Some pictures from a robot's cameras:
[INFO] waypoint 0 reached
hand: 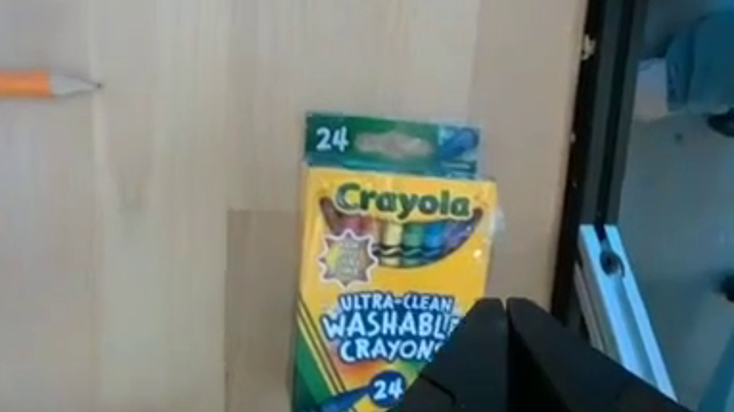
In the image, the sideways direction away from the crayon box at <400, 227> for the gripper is right.
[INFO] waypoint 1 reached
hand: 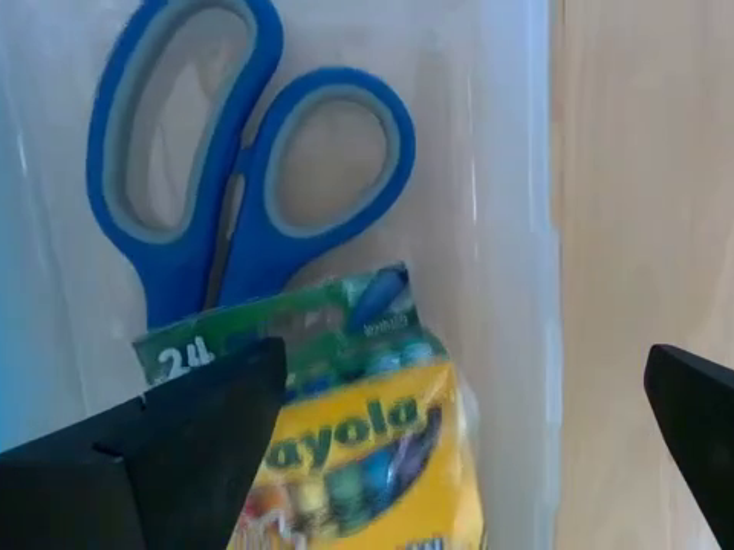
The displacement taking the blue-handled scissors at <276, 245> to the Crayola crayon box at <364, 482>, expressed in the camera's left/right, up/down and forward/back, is 2.5 cm to the right, 5.6 cm down and 1.5 cm back.
